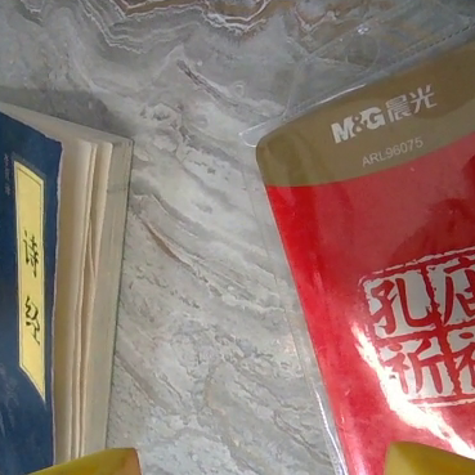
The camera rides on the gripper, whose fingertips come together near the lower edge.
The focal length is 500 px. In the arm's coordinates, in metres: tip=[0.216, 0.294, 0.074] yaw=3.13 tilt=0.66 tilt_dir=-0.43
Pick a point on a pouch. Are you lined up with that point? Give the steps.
Pouch: pixel (449, 292)
Going straight down, the gripper lands at: (369, 384)
Offset right in the image ≈ 0.019 m
Offset up in the image ≈ 0.026 m
Image right, in the arm's axes = (cos(yaw), sin(yaw)) = (cos(3.13), sin(3.13)) = (-1.000, 0.012)
Image up, in the arm's axes = (-sin(yaw), cos(yaw)) = (-0.012, -1.000)
Move = offset right * image right + offset up * image up = 0.019 * (-1.000, 0.012) + 0.026 * (-0.012, -1.000) = (-0.019, -0.026) m
Target = tip + move = (0.216, 0.294) + (-0.019, -0.026) = (0.197, 0.268) m
Length of the move = sqrt((-0.019)^2 + (-0.026)^2) = 0.032 m
Lined up (within 0.02 m)? 0.032 >= 0.02, so no
